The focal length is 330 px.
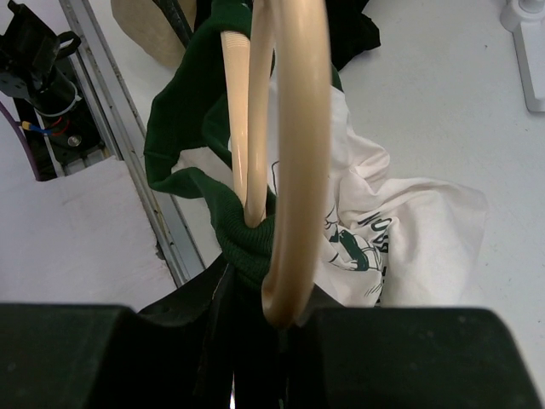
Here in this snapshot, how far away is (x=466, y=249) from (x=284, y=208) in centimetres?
39.9

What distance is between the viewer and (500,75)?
50.1cm

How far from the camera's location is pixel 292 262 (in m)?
0.065

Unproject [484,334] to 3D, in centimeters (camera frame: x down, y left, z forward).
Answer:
(1.3, -2.1, 3.3)

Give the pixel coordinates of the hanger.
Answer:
[298, 128]

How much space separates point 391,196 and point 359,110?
16.8cm

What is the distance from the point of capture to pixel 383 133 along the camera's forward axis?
47.7 centimetres

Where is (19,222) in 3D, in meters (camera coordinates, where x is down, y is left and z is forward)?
(0.018, 0.350, 0.454)

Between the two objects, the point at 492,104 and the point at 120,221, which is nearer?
the point at 120,221

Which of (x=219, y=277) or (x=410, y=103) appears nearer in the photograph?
(x=219, y=277)

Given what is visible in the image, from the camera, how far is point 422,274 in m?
0.341

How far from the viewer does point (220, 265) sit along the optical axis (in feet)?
0.363

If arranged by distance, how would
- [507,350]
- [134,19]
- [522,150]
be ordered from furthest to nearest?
[522,150] → [134,19] → [507,350]

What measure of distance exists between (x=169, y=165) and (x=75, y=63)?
454 mm

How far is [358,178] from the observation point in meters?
0.398

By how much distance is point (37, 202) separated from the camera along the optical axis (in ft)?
1.519

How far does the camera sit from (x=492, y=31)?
0.527 m

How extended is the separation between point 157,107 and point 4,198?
15.91 inches
